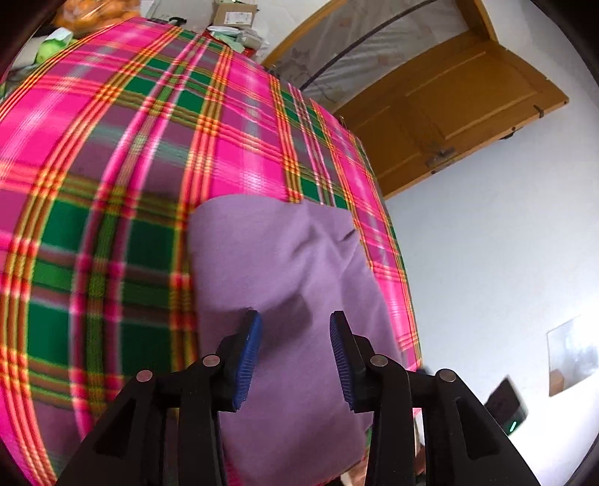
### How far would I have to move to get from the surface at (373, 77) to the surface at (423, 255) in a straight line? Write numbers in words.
one hundred forty-six centimetres

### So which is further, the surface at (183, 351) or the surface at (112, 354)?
the surface at (183, 351)

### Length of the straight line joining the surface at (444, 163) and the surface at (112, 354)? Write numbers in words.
one hundred thirty-three centimetres

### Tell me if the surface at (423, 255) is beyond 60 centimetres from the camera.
yep

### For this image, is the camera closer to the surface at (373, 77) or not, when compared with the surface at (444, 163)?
nope

